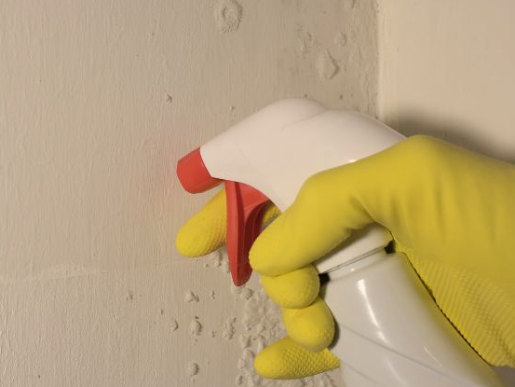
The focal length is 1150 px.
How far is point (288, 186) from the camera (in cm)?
51.7
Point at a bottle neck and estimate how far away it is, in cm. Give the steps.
Position in the image: (357, 263)
Edges: (328, 275), (386, 251)
Size in pixels = sqrt((386 - 328)^2 + (275 - 251)^2) = 63 px
Physical size ≈ 2.7 cm
Distance = focal length * physical size / size in pixels = 1150 * 2.7 / 63 = 49.3 cm
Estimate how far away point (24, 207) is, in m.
0.551
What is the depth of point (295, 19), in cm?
64.2
